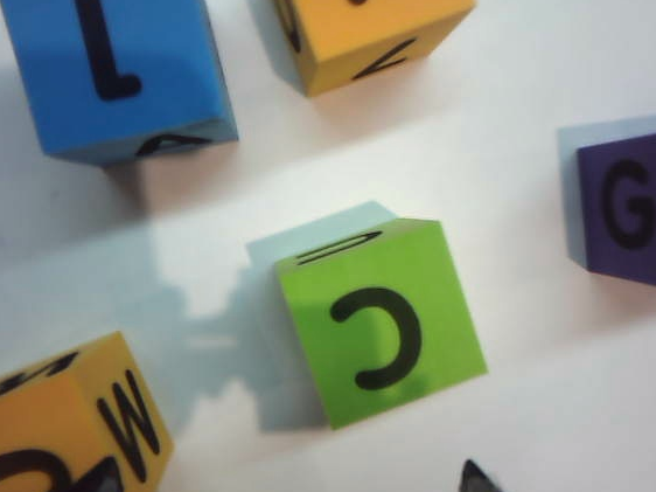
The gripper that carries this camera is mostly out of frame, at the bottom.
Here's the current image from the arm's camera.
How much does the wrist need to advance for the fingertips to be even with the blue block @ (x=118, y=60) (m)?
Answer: about 0.087 metres
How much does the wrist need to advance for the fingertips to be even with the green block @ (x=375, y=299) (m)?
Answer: about 0.068 metres
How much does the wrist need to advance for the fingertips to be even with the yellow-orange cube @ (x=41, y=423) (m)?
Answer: about 0.043 metres
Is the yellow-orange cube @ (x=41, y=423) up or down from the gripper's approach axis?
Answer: down
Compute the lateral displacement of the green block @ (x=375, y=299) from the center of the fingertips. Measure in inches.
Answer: right 0.7 inches
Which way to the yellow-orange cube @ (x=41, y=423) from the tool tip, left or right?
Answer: left
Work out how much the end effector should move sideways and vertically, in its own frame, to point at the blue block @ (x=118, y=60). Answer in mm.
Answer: left 51 millimetres, up 58 millimetres
